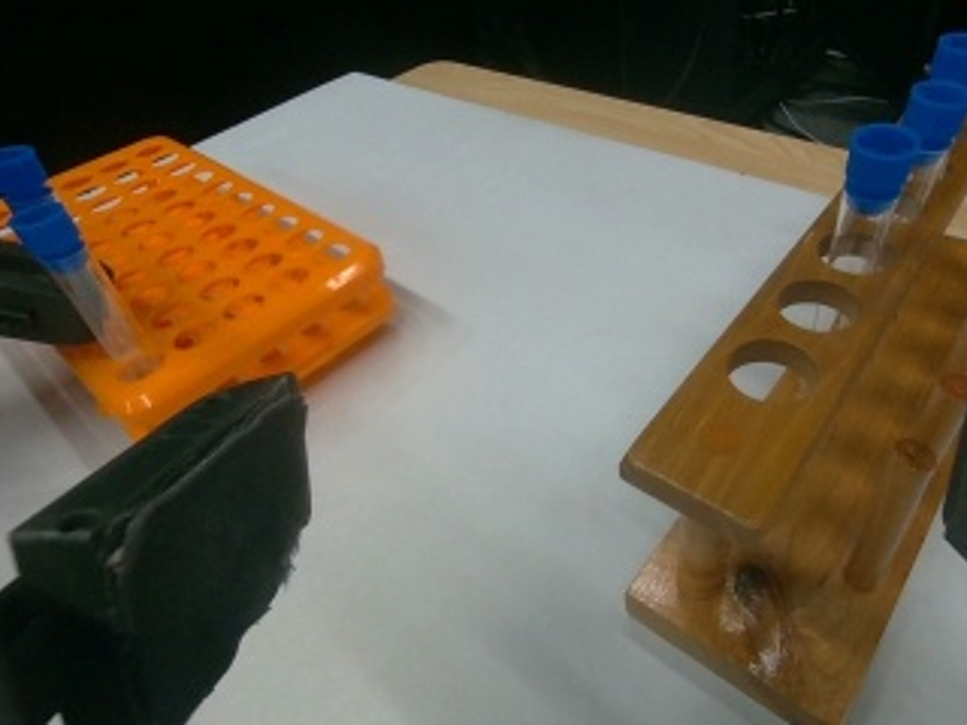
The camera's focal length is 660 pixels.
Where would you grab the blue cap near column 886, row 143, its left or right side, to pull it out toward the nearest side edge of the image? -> Right
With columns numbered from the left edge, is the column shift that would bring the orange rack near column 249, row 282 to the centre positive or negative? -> Positive
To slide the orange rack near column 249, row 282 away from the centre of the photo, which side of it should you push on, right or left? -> Right
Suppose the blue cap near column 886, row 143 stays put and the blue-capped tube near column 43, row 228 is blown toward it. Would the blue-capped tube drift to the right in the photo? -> Yes
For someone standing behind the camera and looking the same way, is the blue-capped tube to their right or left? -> Left
